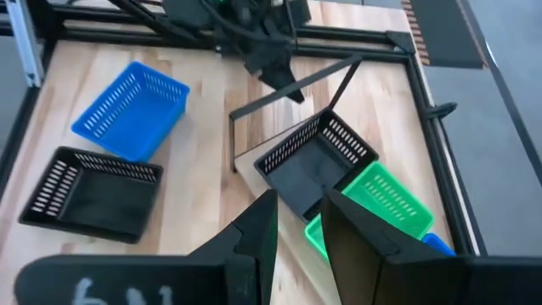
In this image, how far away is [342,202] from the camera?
0.293 ft

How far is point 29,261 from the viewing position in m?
0.385

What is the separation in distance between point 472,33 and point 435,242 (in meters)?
2.196

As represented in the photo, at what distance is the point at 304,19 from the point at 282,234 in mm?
327

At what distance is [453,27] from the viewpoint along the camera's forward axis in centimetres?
192.7

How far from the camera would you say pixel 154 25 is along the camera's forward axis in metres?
0.534

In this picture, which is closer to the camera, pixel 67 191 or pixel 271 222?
pixel 271 222

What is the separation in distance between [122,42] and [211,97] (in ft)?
0.748

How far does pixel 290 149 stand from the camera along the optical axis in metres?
0.477

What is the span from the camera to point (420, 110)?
576mm

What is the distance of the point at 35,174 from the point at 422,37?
84.47 inches

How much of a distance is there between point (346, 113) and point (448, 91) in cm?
145.3

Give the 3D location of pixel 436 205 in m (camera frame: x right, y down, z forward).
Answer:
(0.310, 0.099, 0.508)

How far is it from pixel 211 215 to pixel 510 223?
5.124 ft

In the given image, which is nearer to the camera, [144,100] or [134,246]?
[134,246]

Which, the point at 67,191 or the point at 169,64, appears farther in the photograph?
the point at 169,64

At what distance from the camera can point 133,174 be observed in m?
0.439

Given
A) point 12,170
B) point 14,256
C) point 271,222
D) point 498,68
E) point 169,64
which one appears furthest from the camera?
point 498,68

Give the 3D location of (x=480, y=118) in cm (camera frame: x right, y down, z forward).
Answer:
(123.1, -19.9, 158.7)

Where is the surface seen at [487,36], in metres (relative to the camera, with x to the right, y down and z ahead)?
(1.540, -0.823, 1.923)

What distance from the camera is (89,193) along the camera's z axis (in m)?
0.433

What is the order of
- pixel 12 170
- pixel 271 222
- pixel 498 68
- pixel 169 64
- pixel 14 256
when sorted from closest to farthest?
pixel 271 222, pixel 14 256, pixel 12 170, pixel 169 64, pixel 498 68

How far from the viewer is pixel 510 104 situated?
166.3cm
